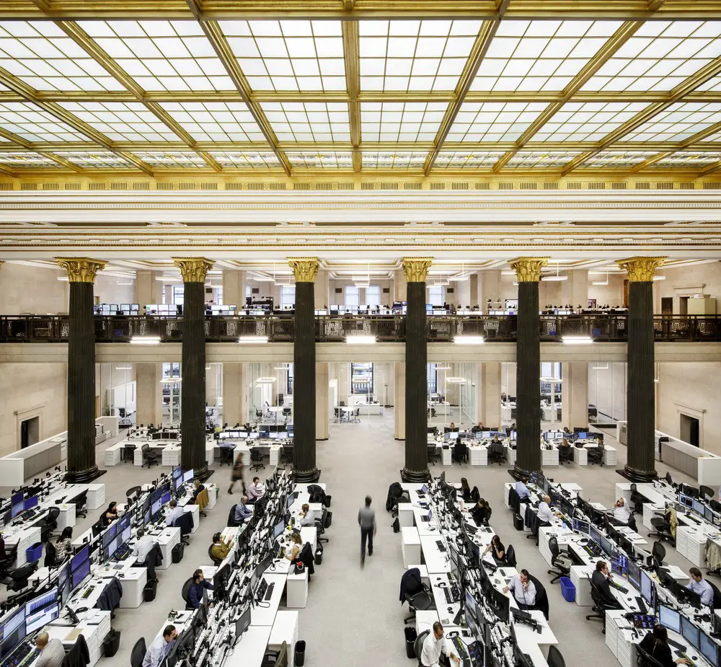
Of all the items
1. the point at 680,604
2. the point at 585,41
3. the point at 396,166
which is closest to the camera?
the point at 585,41

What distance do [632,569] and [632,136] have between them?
26.2 feet

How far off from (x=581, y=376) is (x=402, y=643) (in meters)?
16.4

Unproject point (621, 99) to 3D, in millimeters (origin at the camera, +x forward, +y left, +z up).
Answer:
(6809, -4041, 3622)

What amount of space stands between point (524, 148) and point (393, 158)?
2.68 meters

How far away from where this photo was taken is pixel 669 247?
45.5ft

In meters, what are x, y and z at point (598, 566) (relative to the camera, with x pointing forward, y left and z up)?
(8.09, -4.39, -4.29)

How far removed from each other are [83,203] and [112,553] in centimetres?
794

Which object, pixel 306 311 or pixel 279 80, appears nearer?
pixel 279 80

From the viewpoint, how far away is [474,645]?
630 centimetres

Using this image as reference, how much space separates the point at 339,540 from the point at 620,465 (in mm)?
12299

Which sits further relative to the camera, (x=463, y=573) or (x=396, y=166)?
(x=396, y=166)

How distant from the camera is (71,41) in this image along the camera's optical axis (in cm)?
536

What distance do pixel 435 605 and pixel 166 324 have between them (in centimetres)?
1288

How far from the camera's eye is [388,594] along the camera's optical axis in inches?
351

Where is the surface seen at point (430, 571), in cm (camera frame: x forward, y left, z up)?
(845, -135, -458)

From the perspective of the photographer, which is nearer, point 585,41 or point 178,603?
point 585,41

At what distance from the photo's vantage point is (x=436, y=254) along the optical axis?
1410 centimetres

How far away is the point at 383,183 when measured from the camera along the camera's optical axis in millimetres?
10391

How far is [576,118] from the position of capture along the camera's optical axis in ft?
24.7

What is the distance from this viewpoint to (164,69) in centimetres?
600

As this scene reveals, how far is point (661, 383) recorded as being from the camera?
778 inches

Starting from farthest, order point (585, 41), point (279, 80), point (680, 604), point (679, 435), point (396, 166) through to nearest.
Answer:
point (679, 435) → point (396, 166) → point (680, 604) → point (279, 80) → point (585, 41)
